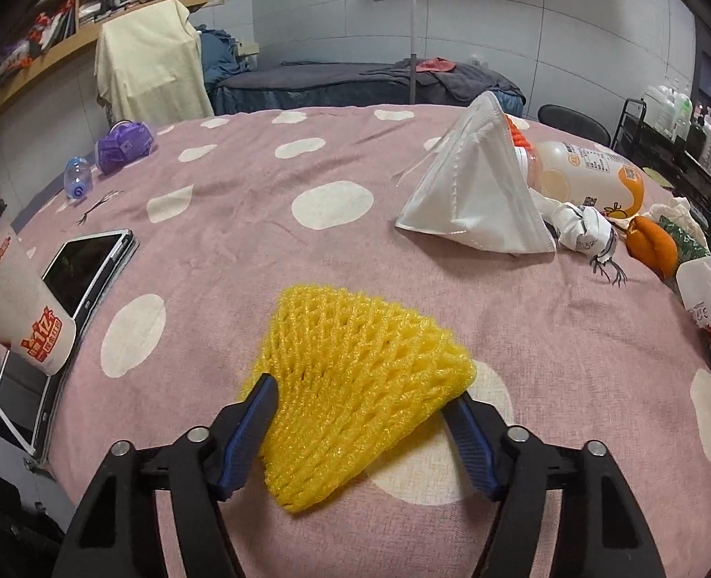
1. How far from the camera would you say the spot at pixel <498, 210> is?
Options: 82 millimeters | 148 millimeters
148 millimeters
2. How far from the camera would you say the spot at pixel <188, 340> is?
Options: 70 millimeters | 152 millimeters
152 millimeters
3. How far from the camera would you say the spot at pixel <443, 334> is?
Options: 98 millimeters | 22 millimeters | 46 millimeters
98 millimeters
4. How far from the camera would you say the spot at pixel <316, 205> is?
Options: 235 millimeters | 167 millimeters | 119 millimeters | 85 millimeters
235 millimeters
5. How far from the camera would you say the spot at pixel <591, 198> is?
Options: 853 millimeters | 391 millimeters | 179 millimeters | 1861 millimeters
179 millimeters
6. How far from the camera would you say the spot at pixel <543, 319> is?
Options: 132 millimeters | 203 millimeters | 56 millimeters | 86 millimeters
132 millimeters
